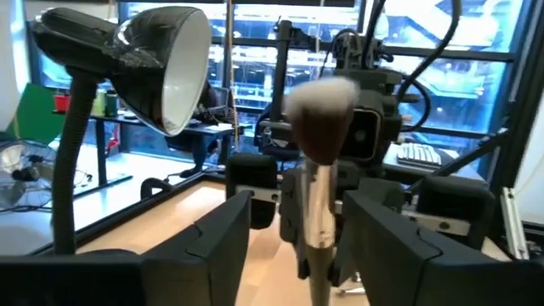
With pixel x growing to the right, is the x of the brush seen at (x=321, y=100) minus the x of the black desk lamp seen at (x=146, y=53) negative or positive?
Positive
Viewing this photo on a small screen that starts at the top and scrolls down, which of the brush seen at (x=321, y=100) or the black desk lamp seen at (x=146, y=53) comes into view last?
The brush
If I tell someone to run a cable straight from the camera to one object, which needs less cable, the brush seen at (x=321, y=100) or the black desk lamp seen at (x=146, y=53)?
The brush
If both were the same real size, which would look bigger in the photo: the black desk lamp seen at (x=146, y=53) or the brush seen at (x=321, y=100)?
The brush
From the camera's view, is it untrue that the black desk lamp seen at (x=146, y=53) is not to the left of the brush seen at (x=321, y=100)?
Yes
